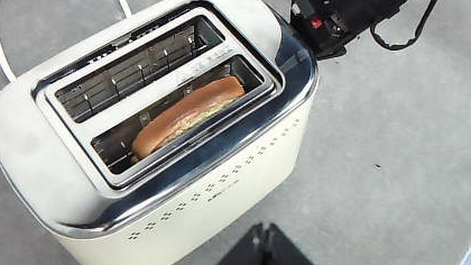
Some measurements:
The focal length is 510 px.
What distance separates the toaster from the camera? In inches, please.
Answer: 14.6 inches, roughly.
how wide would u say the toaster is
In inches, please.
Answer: Best guess: 9.7 inches.
